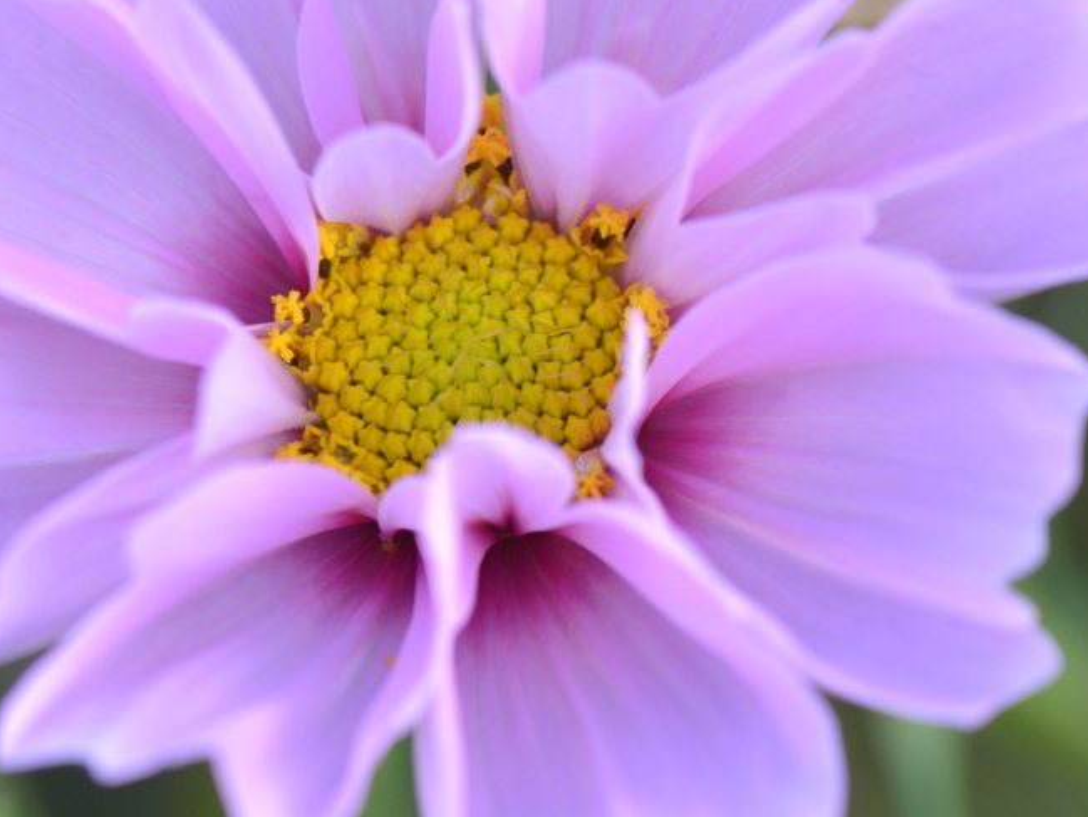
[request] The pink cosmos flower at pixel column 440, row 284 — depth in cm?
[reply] 16.9 centimetres
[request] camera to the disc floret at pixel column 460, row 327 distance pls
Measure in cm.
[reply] 16.7 centimetres
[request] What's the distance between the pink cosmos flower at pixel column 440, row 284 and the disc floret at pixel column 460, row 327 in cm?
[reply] 0.3 centimetres
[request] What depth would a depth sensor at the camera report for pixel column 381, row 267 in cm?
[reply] 17.1 centimetres
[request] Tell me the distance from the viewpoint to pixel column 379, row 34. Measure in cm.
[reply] 17.2 centimetres
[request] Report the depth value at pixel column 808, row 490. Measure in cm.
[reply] 15.7 centimetres
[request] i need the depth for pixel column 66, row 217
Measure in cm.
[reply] 16.9 centimetres
